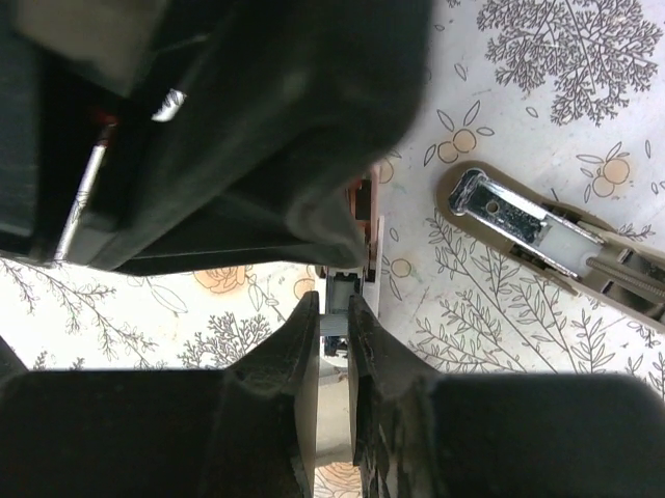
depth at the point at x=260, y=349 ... 9.3 centimetres
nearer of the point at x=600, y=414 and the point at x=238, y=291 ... the point at x=600, y=414
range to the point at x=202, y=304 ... 18.7 centimetres
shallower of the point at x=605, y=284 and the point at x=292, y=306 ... the point at x=605, y=284
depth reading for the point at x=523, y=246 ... 14.9 centimetres
